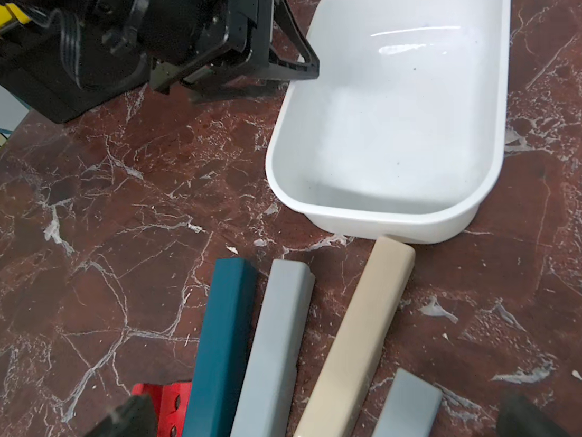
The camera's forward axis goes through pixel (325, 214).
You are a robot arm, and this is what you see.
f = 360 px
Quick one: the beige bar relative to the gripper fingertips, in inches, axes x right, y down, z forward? (0.0, 2.9, 4.6)
